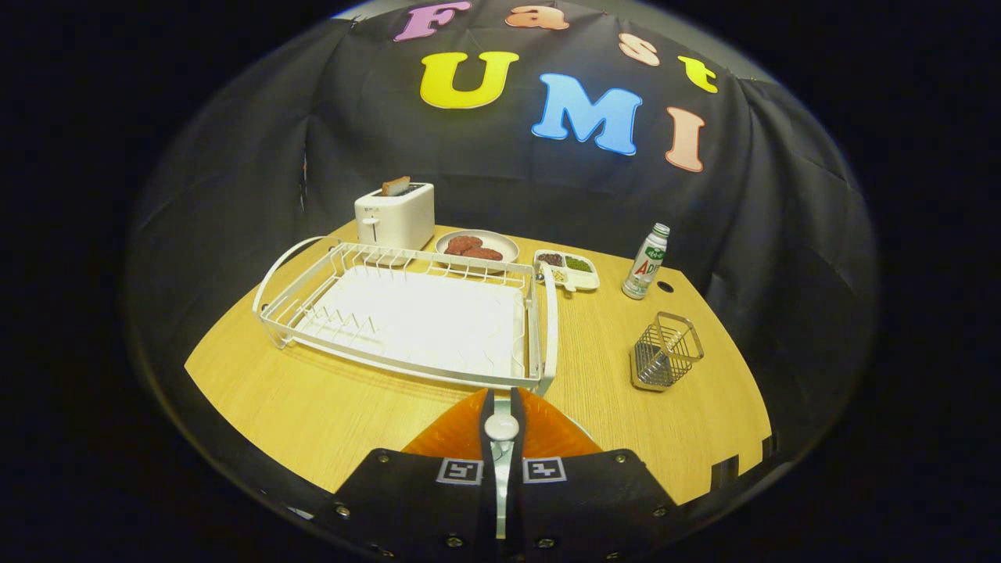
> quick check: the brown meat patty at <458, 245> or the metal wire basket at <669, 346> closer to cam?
metal wire basket
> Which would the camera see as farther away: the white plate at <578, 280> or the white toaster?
white plate
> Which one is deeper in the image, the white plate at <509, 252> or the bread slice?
white plate
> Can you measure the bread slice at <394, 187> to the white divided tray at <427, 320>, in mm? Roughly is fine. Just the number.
348
